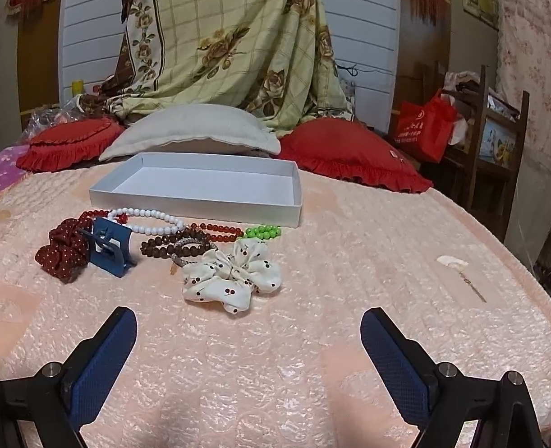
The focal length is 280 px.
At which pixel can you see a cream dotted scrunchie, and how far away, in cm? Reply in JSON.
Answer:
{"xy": [233, 275], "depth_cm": 26.1}

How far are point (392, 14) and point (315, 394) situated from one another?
5.246ft

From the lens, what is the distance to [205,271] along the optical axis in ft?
0.811

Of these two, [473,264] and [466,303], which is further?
[473,264]

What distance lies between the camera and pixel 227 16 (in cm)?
90.5

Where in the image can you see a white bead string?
(152, 219)

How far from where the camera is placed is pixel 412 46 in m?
1.120

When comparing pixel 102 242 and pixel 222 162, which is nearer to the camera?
pixel 102 242

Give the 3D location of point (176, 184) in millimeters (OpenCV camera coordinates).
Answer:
(-181, -74, 485)

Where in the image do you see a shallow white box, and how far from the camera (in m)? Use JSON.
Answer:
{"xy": [197, 201], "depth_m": 0.373}

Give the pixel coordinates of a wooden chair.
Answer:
(490, 147)

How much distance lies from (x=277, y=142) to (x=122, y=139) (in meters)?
0.370

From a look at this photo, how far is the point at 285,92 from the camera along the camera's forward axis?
43.47 inches

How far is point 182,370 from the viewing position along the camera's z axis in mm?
182

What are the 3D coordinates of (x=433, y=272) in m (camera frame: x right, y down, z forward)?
(0.215, 0.063, 0.329)

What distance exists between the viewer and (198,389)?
6.73 inches

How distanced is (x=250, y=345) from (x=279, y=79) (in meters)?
1.079

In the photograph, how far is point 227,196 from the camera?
45.8 cm

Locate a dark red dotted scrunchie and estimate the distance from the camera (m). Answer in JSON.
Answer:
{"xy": [64, 251], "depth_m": 0.234}

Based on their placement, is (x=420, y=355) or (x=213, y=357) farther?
(x=213, y=357)

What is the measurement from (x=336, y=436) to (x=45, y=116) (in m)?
1.290

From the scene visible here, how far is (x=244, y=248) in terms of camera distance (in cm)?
28.2

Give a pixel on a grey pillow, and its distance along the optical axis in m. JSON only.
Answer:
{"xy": [192, 133], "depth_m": 0.574}
